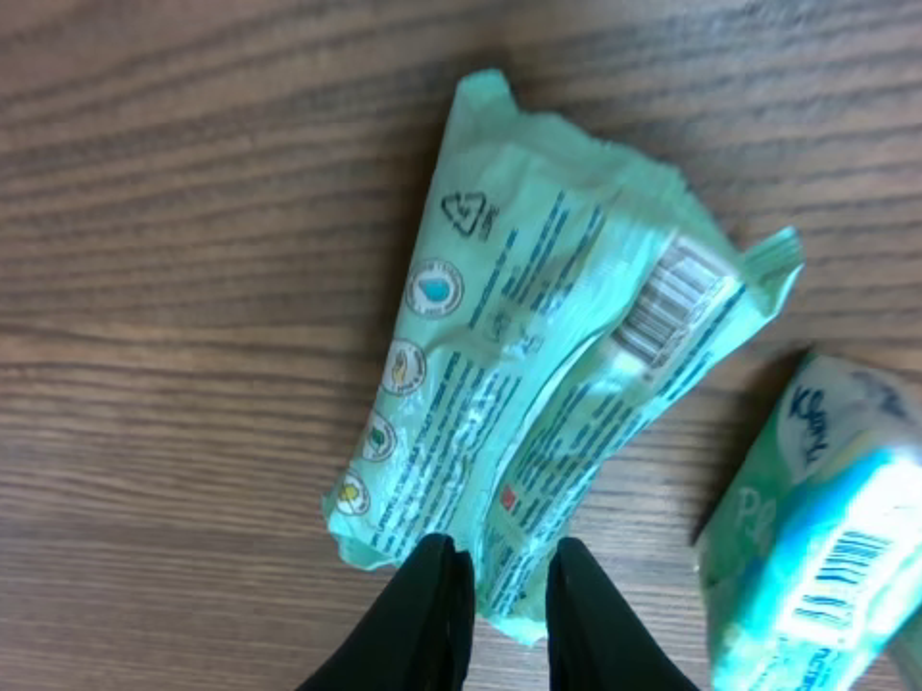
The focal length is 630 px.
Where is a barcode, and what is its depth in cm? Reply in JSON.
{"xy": [680, 288], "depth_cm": 12.5}
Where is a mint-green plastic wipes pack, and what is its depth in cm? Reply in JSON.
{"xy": [859, 498], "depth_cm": 11.8}
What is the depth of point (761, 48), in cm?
13.2
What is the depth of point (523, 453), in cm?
14.1
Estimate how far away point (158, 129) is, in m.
0.15
